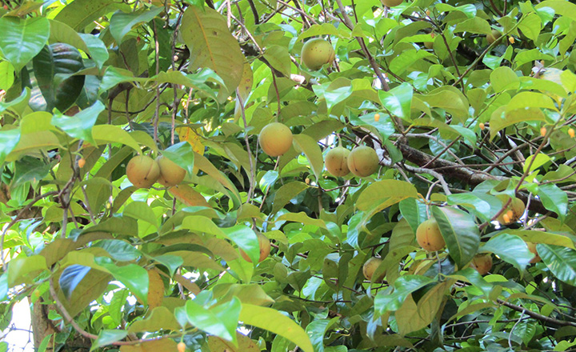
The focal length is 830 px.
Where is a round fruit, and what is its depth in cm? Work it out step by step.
Location: (317, 54)
Opposite edges: (302, 59), (333, 48)
Span in pixels = sqrt((333 - 302)^2 + (59 - 48)^2) = 33 px
Physical span: about 6.7 cm
Depth = focal length * physical span / span in pixels = 830 * 6.7 / 33 = 168.5 cm
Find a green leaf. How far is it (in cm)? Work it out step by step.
Location: (213, 46)
Opposite edges: (189, 6), (235, 89)
Span in pixels = sqrt((235 - 189)^2 + (89 - 6)^2) = 95 px
Physical span: about 17.6 cm
Depth = focal length * physical span / span in pixels = 830 * 17.6 / 95 = 153.8 cm
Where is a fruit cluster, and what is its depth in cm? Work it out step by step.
Location: (154, 171)
Opposite edges: (126, 170), (185, 174)
Span in pixels = sqrt((185 - 126)^2 + (174 - 170)^2) = 59 px
Physical span: about 9.7 cm
Depth = focal length * physical span / span in pixels = 830 * 9.7 / 59 = 136.5 cm
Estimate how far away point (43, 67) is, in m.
1.348
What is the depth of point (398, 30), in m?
1.927
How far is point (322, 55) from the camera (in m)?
1.687
